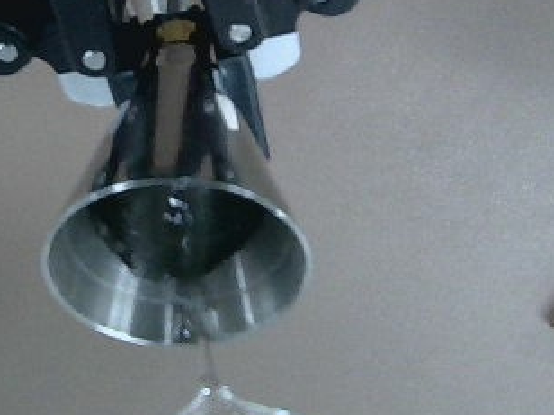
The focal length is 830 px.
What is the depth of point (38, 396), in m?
0.440
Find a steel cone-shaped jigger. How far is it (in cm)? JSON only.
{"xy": [175, 247], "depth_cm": 17.8}
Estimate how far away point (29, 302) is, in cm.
41.8
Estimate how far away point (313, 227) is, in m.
0.407
